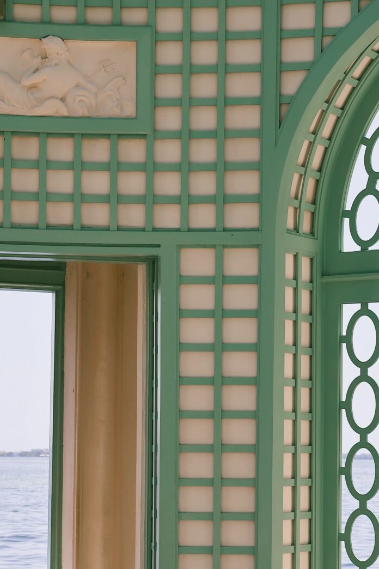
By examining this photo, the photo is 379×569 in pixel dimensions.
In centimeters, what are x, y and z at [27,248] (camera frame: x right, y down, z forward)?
(-68, -15, 523)

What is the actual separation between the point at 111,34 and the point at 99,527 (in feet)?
8.47

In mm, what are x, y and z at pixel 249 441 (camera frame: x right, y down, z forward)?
(251, 663, 5175)

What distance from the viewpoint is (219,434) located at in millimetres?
5173

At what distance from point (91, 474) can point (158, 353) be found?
56.0 inches

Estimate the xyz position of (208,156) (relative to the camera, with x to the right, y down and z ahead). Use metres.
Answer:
(0.08, -0.54, 5.30)

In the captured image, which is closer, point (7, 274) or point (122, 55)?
point (122, 55)

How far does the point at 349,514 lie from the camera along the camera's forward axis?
5311 millimetres

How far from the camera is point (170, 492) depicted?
517 cm

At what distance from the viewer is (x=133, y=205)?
17.4 ft

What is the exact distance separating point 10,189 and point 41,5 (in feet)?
2.60

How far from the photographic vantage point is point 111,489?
6.46 metres

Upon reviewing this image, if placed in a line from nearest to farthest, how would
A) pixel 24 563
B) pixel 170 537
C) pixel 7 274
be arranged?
1. pixel 170 537
2. pixel 7 274
3. pixel 24 563

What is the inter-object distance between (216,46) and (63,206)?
941mm

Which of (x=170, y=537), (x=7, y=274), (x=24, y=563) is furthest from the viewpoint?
(x=24, y=563)

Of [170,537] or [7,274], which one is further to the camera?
[7,274]

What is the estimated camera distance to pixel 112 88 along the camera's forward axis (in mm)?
5316

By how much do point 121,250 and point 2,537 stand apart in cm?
1543

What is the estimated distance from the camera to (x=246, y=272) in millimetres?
5252

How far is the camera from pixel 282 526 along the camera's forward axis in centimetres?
513

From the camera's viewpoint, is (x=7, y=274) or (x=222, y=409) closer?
(x=222, y=409)

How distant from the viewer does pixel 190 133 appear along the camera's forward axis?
5.31 m

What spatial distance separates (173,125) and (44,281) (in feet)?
5.40
